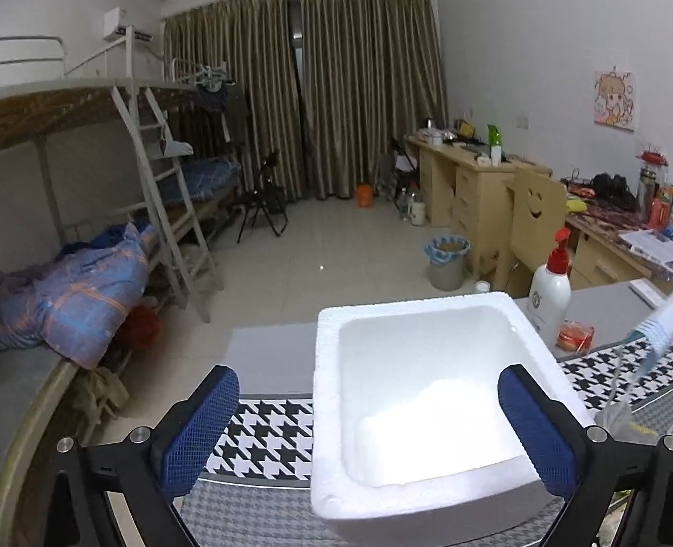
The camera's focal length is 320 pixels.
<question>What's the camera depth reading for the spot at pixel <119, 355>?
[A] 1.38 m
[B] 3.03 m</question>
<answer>A</answer>
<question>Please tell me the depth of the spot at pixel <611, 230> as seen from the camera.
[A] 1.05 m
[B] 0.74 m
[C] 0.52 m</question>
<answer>B</answer>
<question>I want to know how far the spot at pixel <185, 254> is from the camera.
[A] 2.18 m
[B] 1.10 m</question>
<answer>A</answer>
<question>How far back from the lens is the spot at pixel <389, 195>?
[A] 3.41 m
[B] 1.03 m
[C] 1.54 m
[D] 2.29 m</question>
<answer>A</answer>
